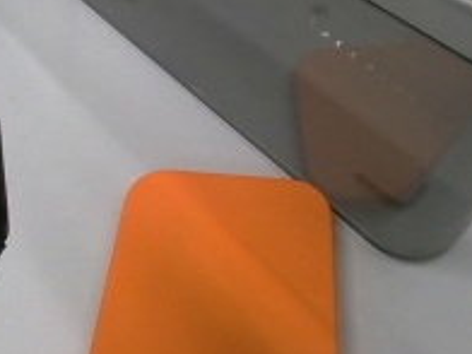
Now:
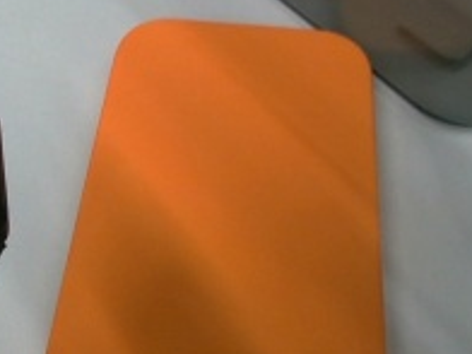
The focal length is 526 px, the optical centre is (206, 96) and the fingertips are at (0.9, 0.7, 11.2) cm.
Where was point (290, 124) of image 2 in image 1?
[265, 261]
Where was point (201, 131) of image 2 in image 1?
[194, 267]
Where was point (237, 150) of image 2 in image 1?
[222, 284]
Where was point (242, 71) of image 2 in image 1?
[227, 216]
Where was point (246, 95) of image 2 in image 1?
[231, 236]
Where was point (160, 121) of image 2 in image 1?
[161, 259]
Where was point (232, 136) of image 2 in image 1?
[219, 271]
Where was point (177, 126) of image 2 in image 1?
[174, 263]
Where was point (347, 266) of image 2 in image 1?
out of view
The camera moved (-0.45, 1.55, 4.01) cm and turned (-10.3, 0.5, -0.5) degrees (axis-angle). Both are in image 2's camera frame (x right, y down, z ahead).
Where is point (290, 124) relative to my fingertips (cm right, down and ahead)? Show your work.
In image 1: (265, 261)
Lens distortion: small
Without the rotation = (265, 261) rotated by (10.3, -0.5, 0.5) degrees = (257, 162)
Parallax in y = 162 - 124 = 38 px
Pixels from centre = 162 - 96 = 66 px
Depth = (focal length * move down - pixels from centre * move ahead) / parallax = (526 * 1.55 - 66 * 4.01) / 38 = (815.3 - 264.66) / 38 = 550.64 / 38 = 14.5 cm
Right of the camera = (x - centre x) * depth / focal length = (290 - 206) * 14.5 / 526 = 2.3 cm
Down from the camera = (y - centre y) * depth / focal length = (124 - 96) * 14.5 / 526 = 0.8 cm
Offset = (right, down, depth) - fingertips = (2.3, 0.8, 14.5) - (0.9, 0.7, 11.2) = (1.4, 0.1, 3.3) cm
Between the fingers? no
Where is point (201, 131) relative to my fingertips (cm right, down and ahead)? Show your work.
In image 1: (194, 267)
Lens distortion: small
Without the rotation = (194, 267) rotated by (10.3, -0.5, 0.5) degrees = (189, 167)
Parallax in y = 167 - 131 = 36 px
Pixels from centre = 167 - 96 = 71 px
Depth = (focal length * move down - pixels from centre * move ahead) / parallax = (526 * 1.55 - 71 * 4.01) / 36 = (815.3 - 284.71) / 36 = 530.59 / 36 = 14.7 cm
Right of the camera = (x - centre x) * depth / focal length = (201 - 206) * 14.7 / 526 = -0.1 cm
Down from the camera = (y - centre y) * depth / focal length = (131 - 96) * 14.7 / 526 = 1.0 cm
Offset = (right, down, depth) - fingertips = (-0.1, 1.0, 14.7) - (0.9, 0.7, 11.2) = (-1.0, 0.3, 3.5) cm
Between the fingers? no
